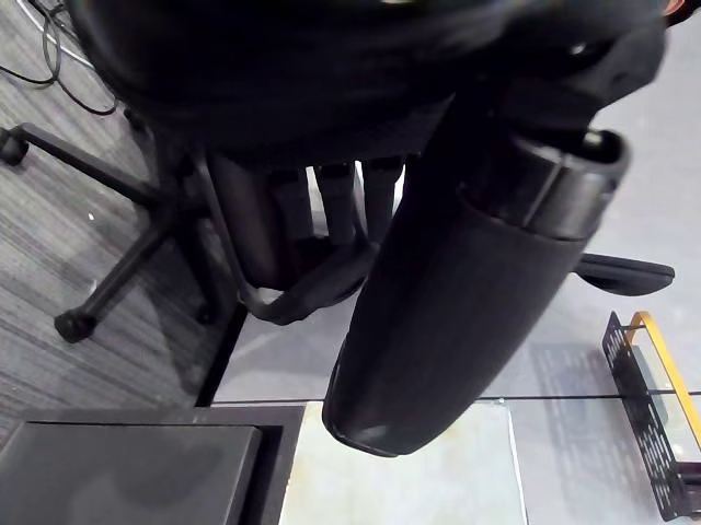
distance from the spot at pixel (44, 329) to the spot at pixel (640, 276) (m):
1.02
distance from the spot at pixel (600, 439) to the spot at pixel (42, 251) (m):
1.15
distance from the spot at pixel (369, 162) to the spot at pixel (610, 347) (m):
0.73
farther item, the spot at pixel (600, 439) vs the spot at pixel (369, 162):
spot at pixel (600, 439)
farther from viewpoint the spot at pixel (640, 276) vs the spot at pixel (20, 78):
spot at pixel (20, 78)
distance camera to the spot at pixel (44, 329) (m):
0.66
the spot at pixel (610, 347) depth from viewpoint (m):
0.64
